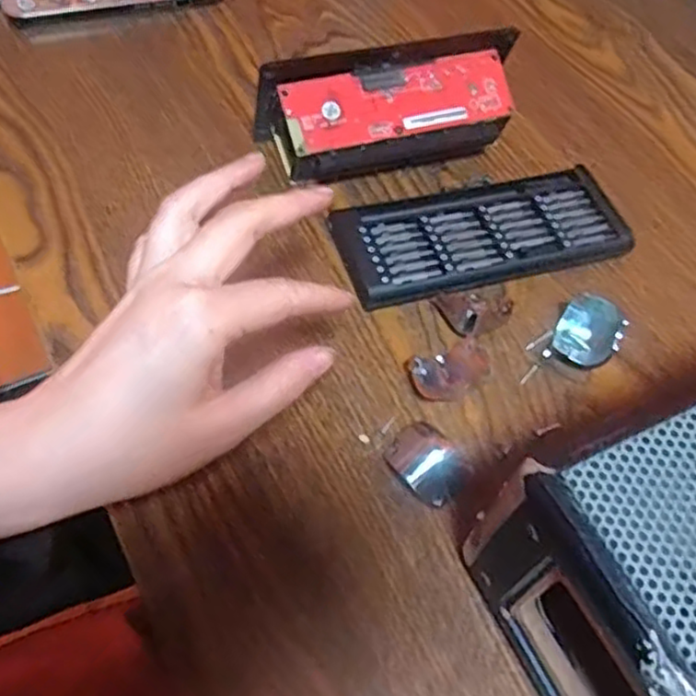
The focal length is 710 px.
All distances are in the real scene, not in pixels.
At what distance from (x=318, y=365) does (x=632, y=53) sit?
0.375 m

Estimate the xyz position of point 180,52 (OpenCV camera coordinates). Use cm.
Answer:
(-10.7, -19.0, 45.6)

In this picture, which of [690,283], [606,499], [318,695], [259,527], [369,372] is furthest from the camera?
[690,283]

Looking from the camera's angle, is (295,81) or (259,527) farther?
(295,81)

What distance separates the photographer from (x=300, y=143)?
371 mm

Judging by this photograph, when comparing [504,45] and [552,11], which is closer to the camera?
[504,45]

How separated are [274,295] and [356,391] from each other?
3.80 inches

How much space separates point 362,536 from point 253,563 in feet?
0.152

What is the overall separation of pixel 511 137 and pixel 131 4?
26.3 centimetres

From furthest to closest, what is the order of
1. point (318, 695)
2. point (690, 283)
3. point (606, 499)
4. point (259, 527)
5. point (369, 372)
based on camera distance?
point (690, 283)
point (369, 372)
point (259, 527)
point (318, 695)
point (606, 499)

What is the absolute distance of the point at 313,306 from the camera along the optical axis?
267 mm

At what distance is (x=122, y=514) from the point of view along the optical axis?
11.54 inches

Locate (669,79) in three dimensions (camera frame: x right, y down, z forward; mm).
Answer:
(219, -182, 481)

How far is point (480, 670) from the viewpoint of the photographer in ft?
0.897

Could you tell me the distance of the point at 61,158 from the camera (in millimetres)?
390

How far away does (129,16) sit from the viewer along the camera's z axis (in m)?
0.462

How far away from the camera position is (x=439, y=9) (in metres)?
0.512

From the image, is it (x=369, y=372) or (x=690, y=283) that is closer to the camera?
(x=369, y=372)

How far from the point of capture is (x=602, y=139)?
0.447 meters

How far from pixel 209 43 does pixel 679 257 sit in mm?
321

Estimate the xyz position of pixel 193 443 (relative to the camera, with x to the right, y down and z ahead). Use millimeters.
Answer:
(-53, 33, 243)

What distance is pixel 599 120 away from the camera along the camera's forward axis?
17.95 inches

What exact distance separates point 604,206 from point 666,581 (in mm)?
247
